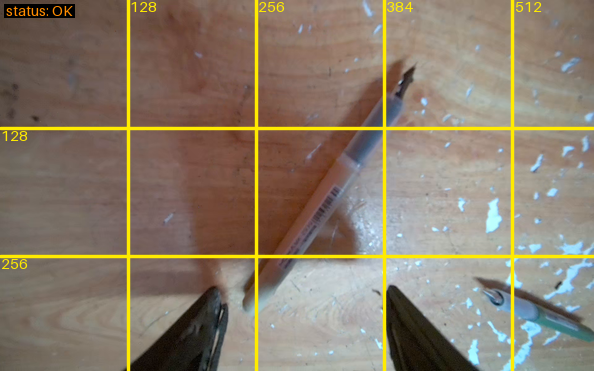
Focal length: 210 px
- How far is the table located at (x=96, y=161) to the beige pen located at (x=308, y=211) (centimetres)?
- approximately 8.4 centimetres
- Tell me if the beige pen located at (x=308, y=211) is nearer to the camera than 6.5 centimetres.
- no
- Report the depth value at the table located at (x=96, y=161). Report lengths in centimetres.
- approximately 7.8 centimetres
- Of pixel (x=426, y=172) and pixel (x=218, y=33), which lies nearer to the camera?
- pixel (x=218, y=33)
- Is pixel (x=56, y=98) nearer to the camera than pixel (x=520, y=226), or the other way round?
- pixel (x=56, y=98)
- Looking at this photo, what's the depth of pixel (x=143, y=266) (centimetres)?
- approximately 9.4 centimetres
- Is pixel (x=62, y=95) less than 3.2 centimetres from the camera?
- no
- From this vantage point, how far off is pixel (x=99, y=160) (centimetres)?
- approximately 7.8 centimetres
